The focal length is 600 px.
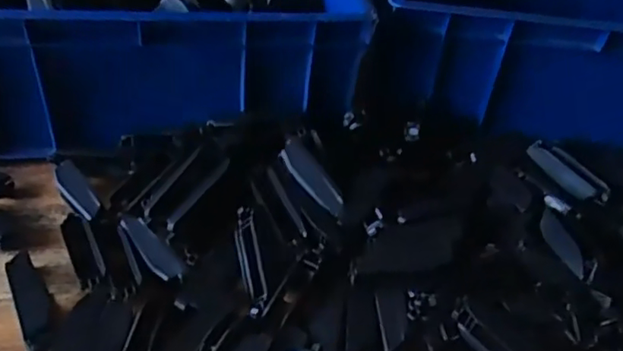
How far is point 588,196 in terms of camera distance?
45.1 centimetres

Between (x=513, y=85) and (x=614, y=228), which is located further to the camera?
(x=513, y=85)

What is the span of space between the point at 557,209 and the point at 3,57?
403mm

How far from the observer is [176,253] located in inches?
15.24

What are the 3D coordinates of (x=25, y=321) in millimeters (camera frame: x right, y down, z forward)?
(-163, 83, 341)

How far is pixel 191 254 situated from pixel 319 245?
0.275 feet

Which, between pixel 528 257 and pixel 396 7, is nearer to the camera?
pixel 528 257

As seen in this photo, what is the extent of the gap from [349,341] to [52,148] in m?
0.28

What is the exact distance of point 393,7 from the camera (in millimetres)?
457

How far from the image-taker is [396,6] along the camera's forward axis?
457 millimetres

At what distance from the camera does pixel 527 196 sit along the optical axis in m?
0.45

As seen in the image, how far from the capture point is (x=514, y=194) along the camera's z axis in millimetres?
453

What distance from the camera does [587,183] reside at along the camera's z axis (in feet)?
1.49

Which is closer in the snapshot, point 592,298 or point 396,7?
point 592,298

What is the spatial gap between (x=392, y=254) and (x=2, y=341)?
0.787 feet

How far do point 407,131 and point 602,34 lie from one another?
0.538 ft

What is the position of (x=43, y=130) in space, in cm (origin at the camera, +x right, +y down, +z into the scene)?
(-20.2, -3.4, 45.2)

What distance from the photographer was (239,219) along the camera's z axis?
0.40 metres

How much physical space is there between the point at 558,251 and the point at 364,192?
0.13m

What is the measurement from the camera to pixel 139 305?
35.6 cm

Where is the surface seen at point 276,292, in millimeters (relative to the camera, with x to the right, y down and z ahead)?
(-21, 72, 367)

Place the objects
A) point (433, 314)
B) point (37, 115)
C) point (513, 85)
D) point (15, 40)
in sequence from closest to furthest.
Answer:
1. point (433, 314)
2. point (15, 40)
3. point (37, 115)
4. point (513, 85)

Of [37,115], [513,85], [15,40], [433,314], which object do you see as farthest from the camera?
[513,85]
